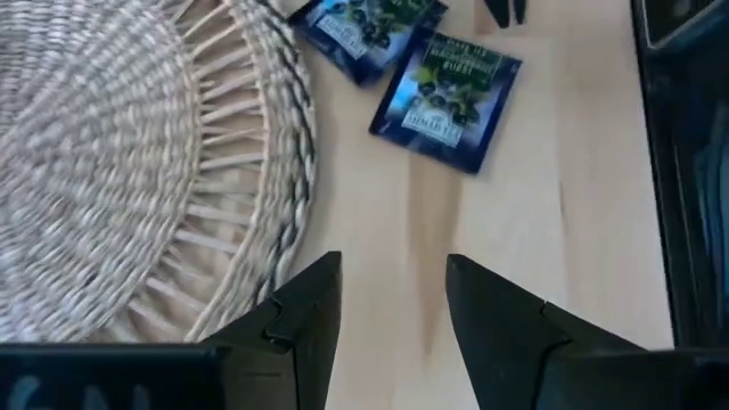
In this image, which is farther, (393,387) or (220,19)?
(220,19)

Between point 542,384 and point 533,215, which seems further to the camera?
point 533,215

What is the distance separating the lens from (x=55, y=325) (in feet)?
0.626

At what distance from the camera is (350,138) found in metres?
0.207

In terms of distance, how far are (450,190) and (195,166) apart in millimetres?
141

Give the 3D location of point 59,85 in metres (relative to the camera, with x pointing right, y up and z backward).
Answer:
(-0.182, 0.072, -0.216)

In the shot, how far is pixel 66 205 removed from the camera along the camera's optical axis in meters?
0.204

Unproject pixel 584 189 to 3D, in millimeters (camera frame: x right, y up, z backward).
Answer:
(117, 10, -196)

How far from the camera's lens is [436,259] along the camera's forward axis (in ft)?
0.633

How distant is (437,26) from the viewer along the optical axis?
0.716 ft

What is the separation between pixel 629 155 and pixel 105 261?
0.949 feet

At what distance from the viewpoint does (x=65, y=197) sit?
205mm

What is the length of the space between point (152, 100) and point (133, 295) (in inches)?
4.35

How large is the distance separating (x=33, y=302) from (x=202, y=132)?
0.413 feet

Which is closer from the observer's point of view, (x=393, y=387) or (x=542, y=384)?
(x=542, y=384)

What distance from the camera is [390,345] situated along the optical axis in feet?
0.609

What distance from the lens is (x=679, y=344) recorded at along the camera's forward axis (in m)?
0.170

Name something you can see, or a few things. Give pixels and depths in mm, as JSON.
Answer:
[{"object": "black frame rail", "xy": [684, 171], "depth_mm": 188}, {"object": "round woven mat", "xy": [125, 148], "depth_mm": 209}]
